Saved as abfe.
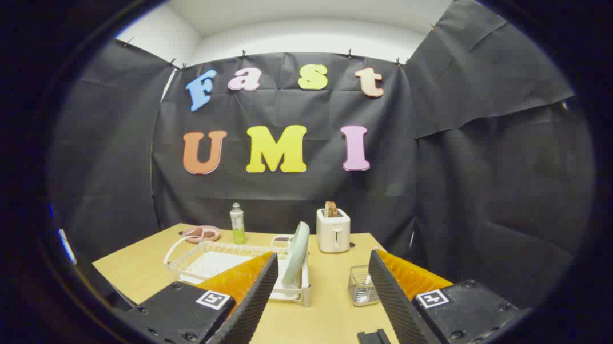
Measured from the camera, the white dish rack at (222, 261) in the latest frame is 0.517 meters away.
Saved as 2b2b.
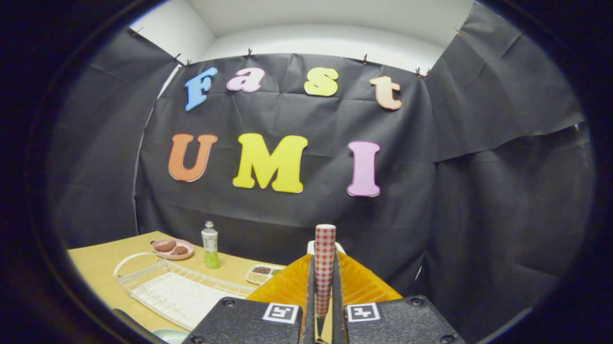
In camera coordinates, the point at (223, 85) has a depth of 0.928 meters.
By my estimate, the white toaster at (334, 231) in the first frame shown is 0.664 meters from the camera.
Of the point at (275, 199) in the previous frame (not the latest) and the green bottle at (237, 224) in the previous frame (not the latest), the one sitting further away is the point at (275, 199) in the previous frame (not the latest).
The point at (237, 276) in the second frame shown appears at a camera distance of 0.523 meters.
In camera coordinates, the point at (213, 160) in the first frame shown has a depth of 1.005 meters.
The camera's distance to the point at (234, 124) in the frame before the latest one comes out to 1.024 meters.
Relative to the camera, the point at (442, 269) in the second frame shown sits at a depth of 0.535 meters.
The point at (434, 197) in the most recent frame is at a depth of 0.797 meters.
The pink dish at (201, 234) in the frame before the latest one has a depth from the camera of 0.763 meters.
